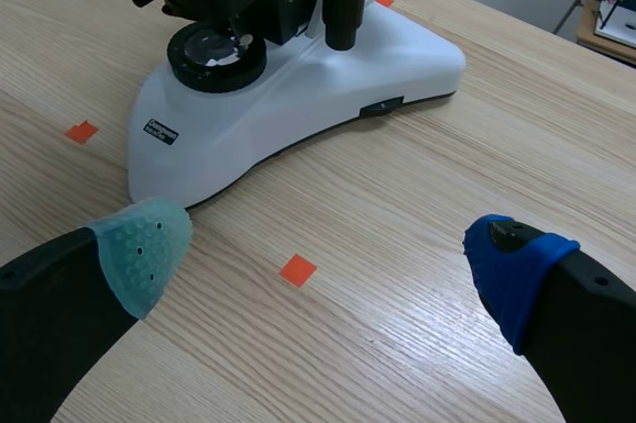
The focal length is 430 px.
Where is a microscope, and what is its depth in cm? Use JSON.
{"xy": [289, 54], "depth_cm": 31.2}
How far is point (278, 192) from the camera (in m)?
0.335
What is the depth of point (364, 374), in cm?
27.2
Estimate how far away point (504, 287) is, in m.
0.105
